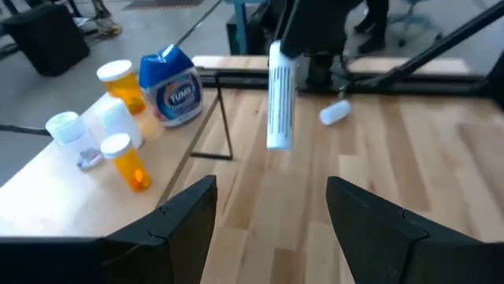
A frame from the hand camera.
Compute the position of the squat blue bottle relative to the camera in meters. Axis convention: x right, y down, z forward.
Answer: -0.097, -0.066, 0.299
